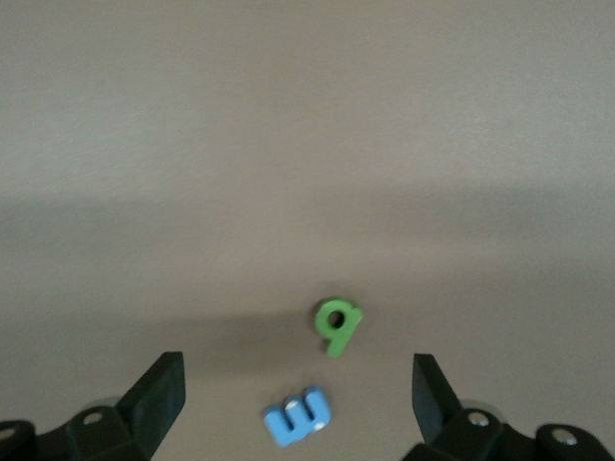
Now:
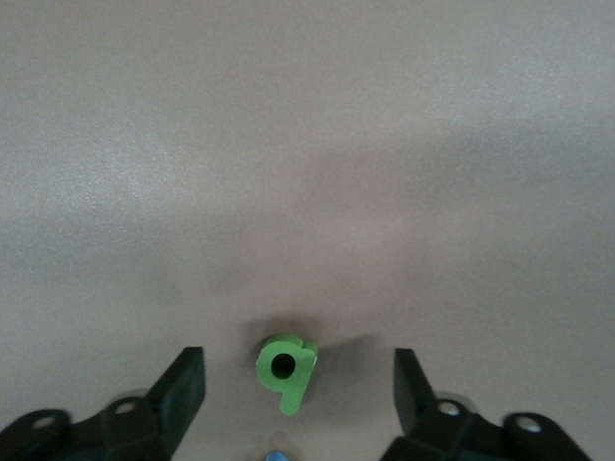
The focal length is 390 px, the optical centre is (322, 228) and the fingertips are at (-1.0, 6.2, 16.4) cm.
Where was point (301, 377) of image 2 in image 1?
[347, 330]
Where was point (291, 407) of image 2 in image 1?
[337, 351]
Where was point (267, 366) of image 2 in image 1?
[325, 318]
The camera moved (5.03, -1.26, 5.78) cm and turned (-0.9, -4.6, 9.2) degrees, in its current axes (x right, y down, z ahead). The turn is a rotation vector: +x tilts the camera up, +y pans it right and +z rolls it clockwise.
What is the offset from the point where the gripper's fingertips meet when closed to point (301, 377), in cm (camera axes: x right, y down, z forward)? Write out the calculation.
In image 1: (347, 330)
Lens distortion: small
Without the rotation = (347, 330) rotated by (0.9, 4.6, -9.2) degrees = (394, 317)
Parallax in x = 394 - 301 = 93 px
Pixels from centre = 394 - 322 = 72 px
Depth = (focal length · move right - pixels from centre · move ahead) / parallax = (390 · 5.03 - 72 · 5.78) / 93 = (1961.7 - 416.16) / 93 = 1545.54 / 93 = 16.6 cm
Right of the camera = (x - centre x) · depth / focal length = (301 - 322) · 16.6 / 390 = -0.9 cm
Down from the camera = (y - centre y) · depth / focal length = (377 - 228) · 16.6 / 390 = 6.3 cm
From the fingertips = (right, down, depth) - fingertips = (-0.9, 6.3, 16.6) - (-1.0, 6.2, 16.4) = (0.1, 0.1, 0.2) cm
Would closing now pinch that exact spot? yes
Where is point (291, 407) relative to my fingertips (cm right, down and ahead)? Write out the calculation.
In image 1: (337, 351)
Lens distortion: small
Without the rotation = (337, 351) rotated by (0.9, 4.6, -9.2) degrees = (387, 339)
Parallax in x = 387 - 291 = 96 px
Pixels from centre = 387 - 322 = 65 px
Depth = (focal length · move right - pixels from centre · move ahead) / parallax = (390 · 5.03 - 65 · 5.78) / 96 = (1961.7 - 375.7) / 96 = 1586 / 96 = 16.5 cm
Right of the camera = (x - centre x) · depth / focal length = (291 - 322) · 16.5 / 390 = -1.3 cm
Down from the camera = (y - centre y) · depth / focal length = (407 - 228) · 16.5 / 390 = 7.6 cm
From the fingertips = (right, down, depth) - fingertips = (-1.3, 7.6, 16.5) - (-1.0, 6.2, 16.4) = (-0.3, 1.4, 0.1) cm
Would closing now pinch that exact spot? maybe
